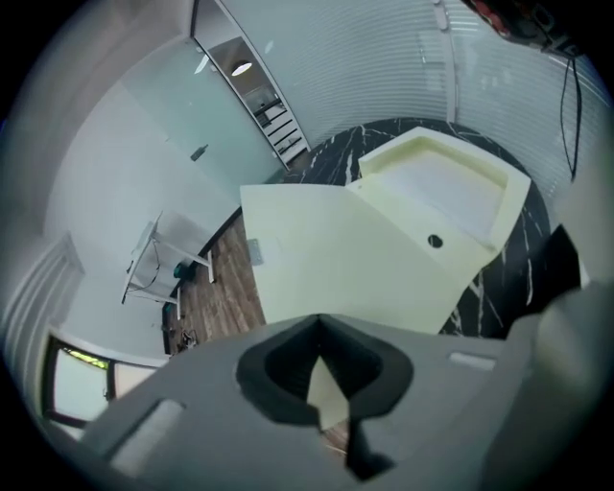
Q1. Depth of the folder @ column 344, row 260 from the viewer?
A1. Roughly 13.6 centimetres

Q2. what depth is point column 330, row 152 at
A2. Roughly 52.4 centimetres

Q3. Estimate the distance between the camera and point column 394, row 212.
A3. Roughly 25.4 centimetres

